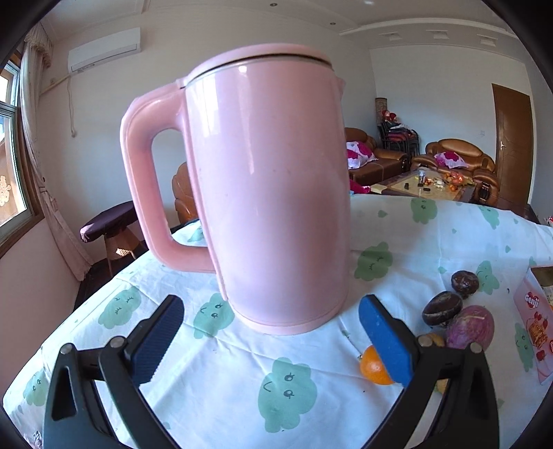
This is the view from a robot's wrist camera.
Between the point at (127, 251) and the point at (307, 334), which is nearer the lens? The point at (307, 334)
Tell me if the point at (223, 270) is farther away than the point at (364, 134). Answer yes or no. No
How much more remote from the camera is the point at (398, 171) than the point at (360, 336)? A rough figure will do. ~2.4 m
